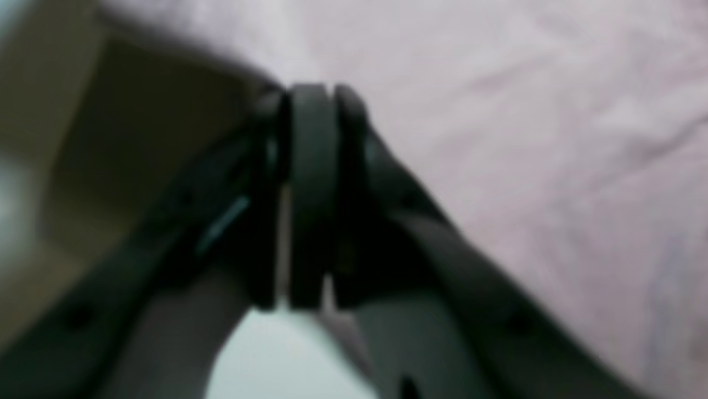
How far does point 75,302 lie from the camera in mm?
64

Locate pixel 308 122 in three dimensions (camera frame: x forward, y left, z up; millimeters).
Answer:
(101, 9, 15)

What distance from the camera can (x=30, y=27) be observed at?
0.125 m

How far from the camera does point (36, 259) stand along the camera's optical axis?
0.132 m

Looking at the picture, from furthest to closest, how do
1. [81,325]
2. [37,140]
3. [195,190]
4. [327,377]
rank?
[327,377] > [37,140] > [195,190] > [81,325]

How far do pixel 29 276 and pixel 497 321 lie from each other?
0.118 meters

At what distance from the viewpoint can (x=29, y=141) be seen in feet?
0.419

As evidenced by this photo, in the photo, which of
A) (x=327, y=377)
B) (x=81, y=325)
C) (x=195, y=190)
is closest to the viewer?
(x=81, y=325)

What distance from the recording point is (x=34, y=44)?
12.6 centimetres

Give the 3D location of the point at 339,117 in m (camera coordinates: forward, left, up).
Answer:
(0.106, 0.003, 0.017)

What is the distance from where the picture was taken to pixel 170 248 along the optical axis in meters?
0.074

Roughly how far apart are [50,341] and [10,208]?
3.42 inches

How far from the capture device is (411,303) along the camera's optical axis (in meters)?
0.080

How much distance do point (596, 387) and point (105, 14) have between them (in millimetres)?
139

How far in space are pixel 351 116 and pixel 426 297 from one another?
44 mm

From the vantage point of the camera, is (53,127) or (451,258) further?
(53,127)

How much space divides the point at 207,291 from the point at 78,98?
0.084 m

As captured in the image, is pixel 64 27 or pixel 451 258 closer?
pixel 451 258

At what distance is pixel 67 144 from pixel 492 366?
12.0 centimetres

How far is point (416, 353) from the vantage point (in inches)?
3.13

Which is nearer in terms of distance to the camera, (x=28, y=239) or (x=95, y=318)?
(x=95, y=318)

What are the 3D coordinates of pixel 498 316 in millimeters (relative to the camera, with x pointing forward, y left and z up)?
(69, -17, -14)

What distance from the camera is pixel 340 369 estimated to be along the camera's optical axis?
20.0 cm
